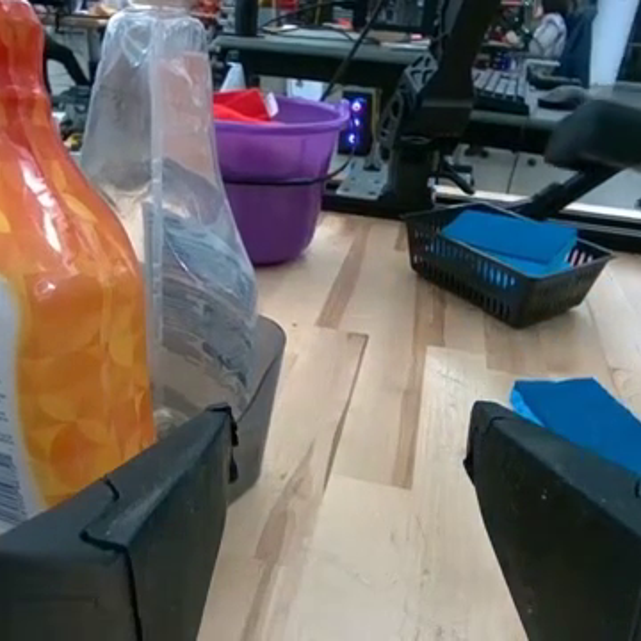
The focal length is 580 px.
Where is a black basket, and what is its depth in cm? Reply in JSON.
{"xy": [519, 296], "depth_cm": 44.9}
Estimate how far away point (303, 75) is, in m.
1.13
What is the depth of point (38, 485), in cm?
20.8
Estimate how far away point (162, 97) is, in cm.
22.7
